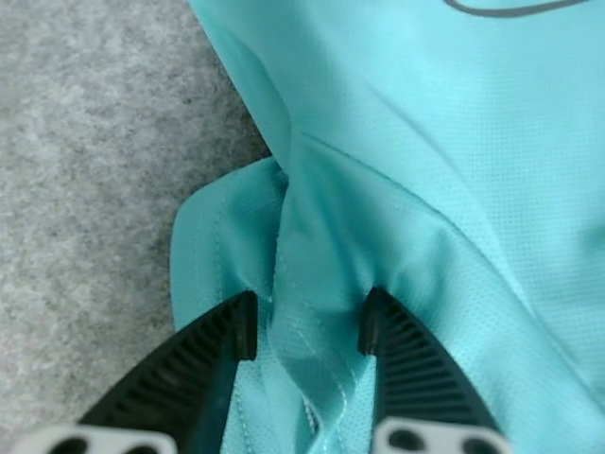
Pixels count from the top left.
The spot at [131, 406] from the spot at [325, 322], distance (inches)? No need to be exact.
2 in
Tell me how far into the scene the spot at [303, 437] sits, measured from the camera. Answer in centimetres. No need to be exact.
12 cm
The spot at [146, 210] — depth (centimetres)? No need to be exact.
13 cm
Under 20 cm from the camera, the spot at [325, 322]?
yes
